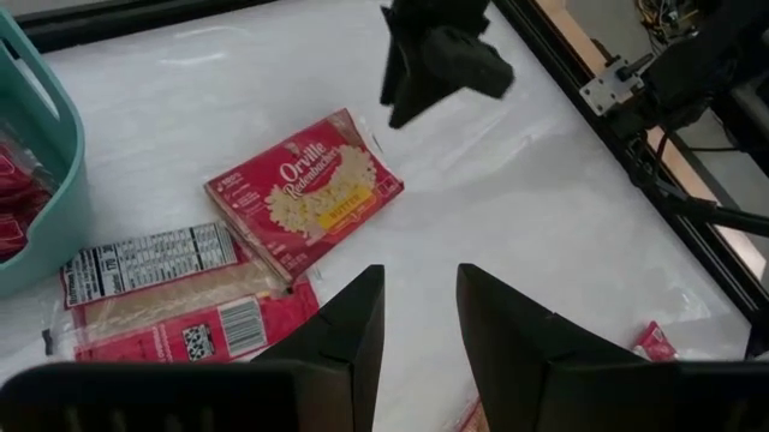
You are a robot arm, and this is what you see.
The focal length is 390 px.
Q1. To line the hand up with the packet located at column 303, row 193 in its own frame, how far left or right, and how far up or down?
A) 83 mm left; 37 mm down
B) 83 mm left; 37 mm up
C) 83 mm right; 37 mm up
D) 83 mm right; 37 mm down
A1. A

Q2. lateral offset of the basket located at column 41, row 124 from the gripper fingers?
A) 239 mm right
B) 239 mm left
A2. B

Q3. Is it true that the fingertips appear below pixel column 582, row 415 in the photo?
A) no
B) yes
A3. A

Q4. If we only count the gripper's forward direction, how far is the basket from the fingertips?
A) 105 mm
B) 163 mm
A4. B

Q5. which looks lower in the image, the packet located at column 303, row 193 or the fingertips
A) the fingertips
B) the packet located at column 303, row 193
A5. A

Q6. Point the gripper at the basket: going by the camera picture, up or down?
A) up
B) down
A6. A

